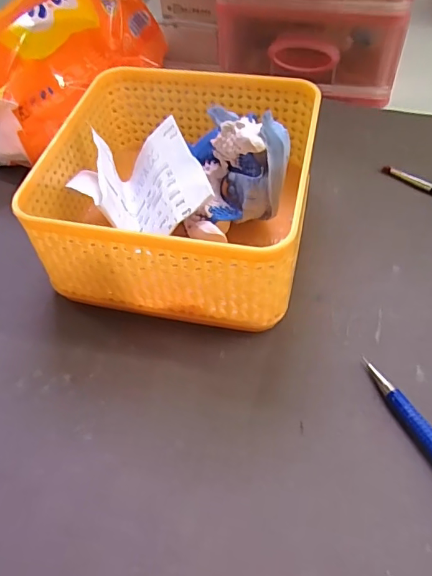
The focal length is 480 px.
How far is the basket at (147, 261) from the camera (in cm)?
26.4
